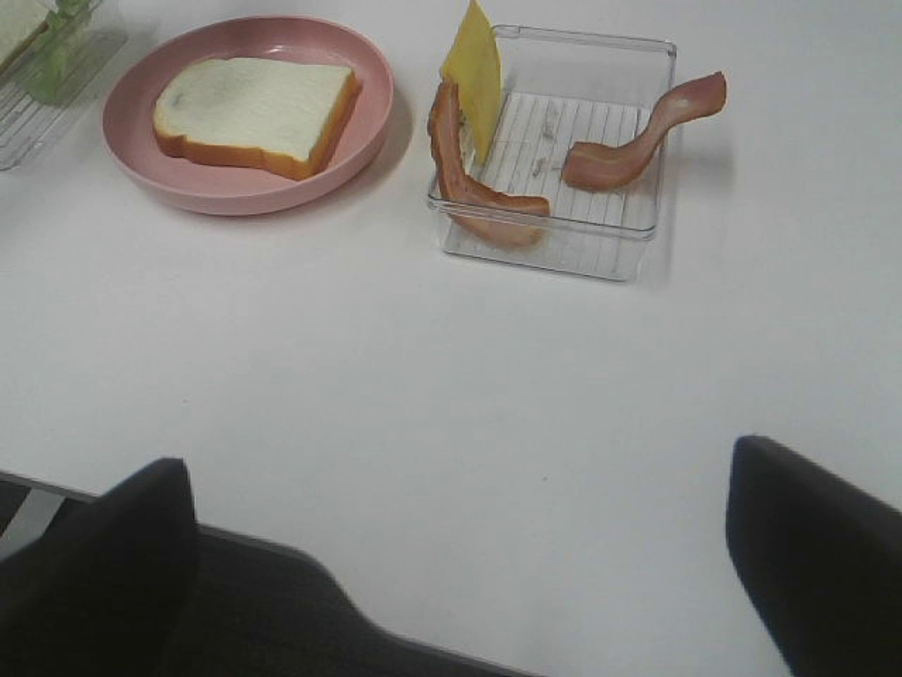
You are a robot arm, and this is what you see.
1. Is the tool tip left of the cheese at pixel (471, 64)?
yes
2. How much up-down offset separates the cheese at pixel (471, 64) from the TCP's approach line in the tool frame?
up by 5.9 centimeters
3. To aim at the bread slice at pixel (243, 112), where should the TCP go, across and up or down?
left by 13.5 centimeters, then up by 2.7 centimeters
